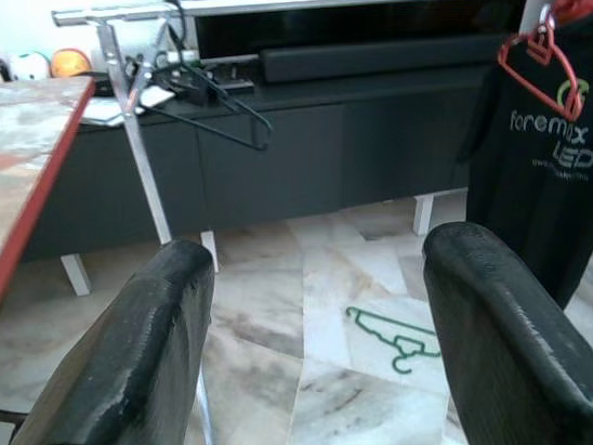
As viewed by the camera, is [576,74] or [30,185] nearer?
[30,185]

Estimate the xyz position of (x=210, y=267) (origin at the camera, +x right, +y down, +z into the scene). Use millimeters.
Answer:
(-20, 11, 102)

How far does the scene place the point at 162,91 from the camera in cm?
102.3

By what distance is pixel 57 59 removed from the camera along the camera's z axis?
112.9 centimetres

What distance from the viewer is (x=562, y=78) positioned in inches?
30.09

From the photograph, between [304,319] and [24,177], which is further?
[304,319]

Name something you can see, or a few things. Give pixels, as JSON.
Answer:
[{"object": "black hanger", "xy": [226, 102]}]

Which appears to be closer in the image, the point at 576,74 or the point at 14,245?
the point at 14,245

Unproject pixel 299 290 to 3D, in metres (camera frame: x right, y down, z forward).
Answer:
(0.007, 0.202, 1.304)

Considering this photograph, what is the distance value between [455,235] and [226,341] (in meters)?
1.12

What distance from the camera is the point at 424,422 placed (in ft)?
3.12

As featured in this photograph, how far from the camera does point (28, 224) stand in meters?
0.33

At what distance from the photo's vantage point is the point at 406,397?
100.4cm

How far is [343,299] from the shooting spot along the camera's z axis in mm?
1272

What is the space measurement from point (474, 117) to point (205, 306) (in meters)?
0.96

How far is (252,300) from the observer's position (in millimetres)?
1274

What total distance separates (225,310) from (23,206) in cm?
95.3

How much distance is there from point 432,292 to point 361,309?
1.18 meters
